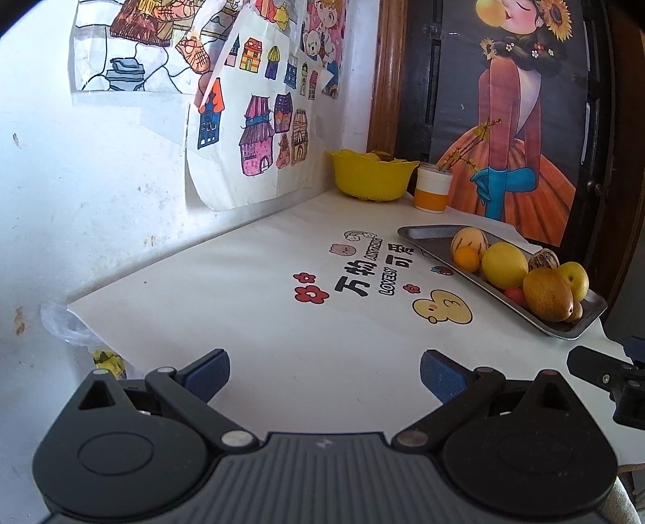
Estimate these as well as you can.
Point (438,387) vs point (269,55): is the first one farther from the camera? Write 1 for yes and 0 for no.
0
How far is point (133,61) to point (438,387)?
29.8cm
Depth-wise, which is further back, point (411,300) or point (339,330)?
point (411,300)
Going by depth from the camera, is point (325,442) the nearer one relative to point (133,61)? Write 1 for yes and 0 for no.
1
Quick check: how far is point (325,442) from point (269,55)?
42.2cm
what is distance of point (348,306) to the camera
25.1cm
How far are point (348,306) and point (339,330) from each other?
3.6cm
